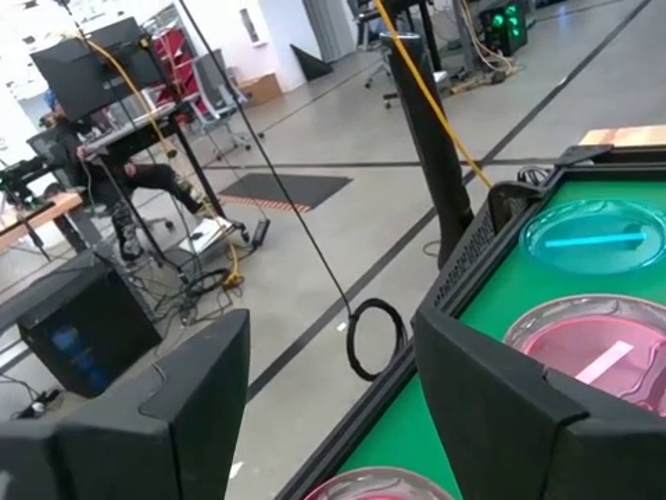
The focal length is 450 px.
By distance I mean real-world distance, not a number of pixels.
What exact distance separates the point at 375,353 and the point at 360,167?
2169 millimetres

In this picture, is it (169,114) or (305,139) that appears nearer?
(169,114)

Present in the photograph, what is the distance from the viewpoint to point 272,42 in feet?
20.80

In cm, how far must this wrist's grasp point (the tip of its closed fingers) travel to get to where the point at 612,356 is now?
38.8

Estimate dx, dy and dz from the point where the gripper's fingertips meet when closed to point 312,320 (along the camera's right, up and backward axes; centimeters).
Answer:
(-10.2, -31.1, -201.5)

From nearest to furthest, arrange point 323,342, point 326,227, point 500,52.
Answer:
point 323,342 → point 326,227 → point 500,52

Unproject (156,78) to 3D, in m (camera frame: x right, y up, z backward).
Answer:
(-1.002, 0.968, -2.460)

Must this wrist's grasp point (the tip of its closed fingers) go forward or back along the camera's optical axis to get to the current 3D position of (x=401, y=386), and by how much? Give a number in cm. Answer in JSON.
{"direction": "forward", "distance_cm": 34.5}

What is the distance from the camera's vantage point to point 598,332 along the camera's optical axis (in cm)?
42.9

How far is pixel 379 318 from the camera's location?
183.8 cm

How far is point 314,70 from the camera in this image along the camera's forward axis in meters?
6.65

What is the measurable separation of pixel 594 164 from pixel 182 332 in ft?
7.38

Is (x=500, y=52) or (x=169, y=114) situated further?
(x=500, y=52)

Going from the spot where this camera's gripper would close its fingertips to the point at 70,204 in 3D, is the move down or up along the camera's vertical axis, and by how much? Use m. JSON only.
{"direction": "up", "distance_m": 0.262}

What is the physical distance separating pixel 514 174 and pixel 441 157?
117.3cm

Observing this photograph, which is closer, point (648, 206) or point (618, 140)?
point (648, 206)

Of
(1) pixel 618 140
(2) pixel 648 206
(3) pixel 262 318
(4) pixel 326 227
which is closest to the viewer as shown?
(2) pixel 648 206

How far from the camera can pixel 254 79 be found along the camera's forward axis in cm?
641.9

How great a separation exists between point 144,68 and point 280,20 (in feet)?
14.75

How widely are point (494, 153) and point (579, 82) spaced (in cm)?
106.7

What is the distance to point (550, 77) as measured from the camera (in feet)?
12.23

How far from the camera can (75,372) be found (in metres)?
2.20

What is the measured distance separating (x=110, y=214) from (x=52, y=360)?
2.882 ft

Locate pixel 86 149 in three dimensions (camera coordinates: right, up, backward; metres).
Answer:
(-1.322, 0.540, -2.300)

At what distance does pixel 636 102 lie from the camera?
283.0 cm

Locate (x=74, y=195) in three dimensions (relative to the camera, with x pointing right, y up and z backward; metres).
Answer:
(-1.410, 0.299, -2.328)

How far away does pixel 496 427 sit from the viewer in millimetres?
76
